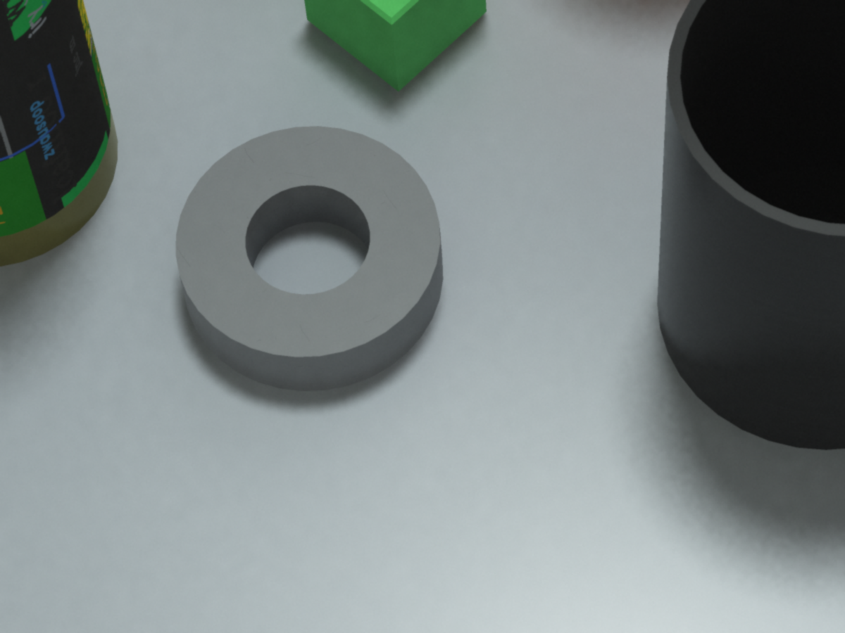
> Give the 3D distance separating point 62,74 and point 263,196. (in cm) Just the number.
6.6
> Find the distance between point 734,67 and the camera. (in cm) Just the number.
75.3
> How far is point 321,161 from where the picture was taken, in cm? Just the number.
79.9
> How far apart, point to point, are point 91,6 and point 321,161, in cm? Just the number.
9.3
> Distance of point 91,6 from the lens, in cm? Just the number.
84.8
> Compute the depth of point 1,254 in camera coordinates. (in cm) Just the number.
80.6
